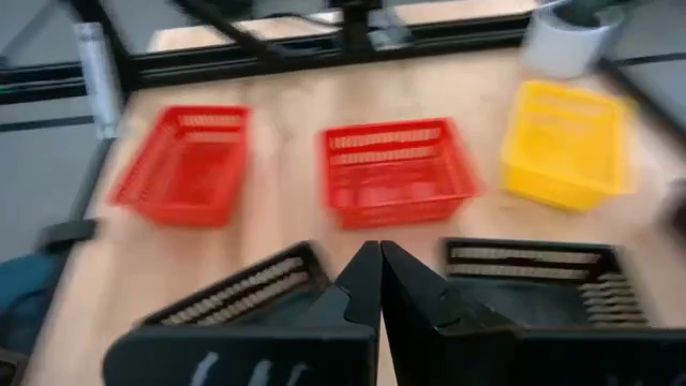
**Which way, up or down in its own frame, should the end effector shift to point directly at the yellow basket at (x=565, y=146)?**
It's down in the gripper's frame.

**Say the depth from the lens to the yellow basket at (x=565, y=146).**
43.1 cm from the camera.

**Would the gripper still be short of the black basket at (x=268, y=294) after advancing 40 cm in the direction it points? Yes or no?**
No.

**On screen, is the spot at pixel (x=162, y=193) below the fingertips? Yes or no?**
No.

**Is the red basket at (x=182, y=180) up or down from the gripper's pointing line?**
Shift down.

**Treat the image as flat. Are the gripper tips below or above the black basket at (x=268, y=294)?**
The gripper tips appear above the black basket at (x=268, y=294) in the image.

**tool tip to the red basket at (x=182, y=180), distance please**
Around 38.2 cm to the red basket at (x=182, y=180).

